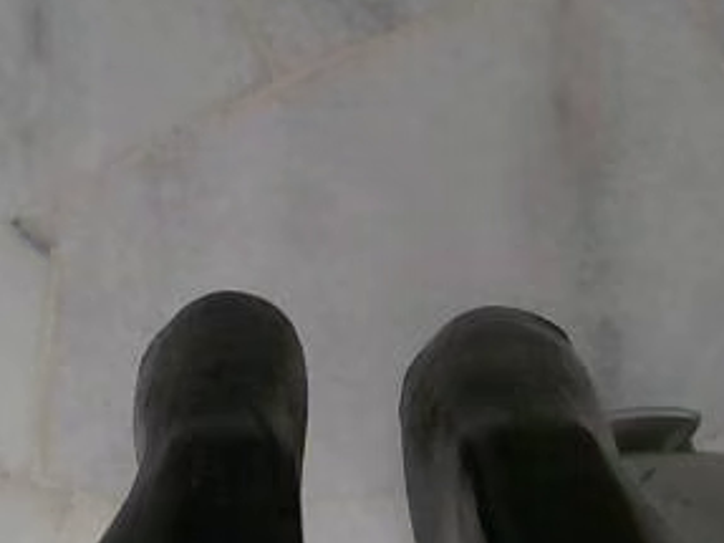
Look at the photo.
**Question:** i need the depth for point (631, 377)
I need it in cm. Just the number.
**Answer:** 64.3

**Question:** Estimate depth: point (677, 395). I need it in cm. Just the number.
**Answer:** 64.3

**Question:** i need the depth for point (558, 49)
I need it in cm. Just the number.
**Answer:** 64.2

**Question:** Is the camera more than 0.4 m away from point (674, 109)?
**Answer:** Yes.

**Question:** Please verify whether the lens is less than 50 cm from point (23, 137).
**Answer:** No.

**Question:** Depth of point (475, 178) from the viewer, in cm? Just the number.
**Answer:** 64.3

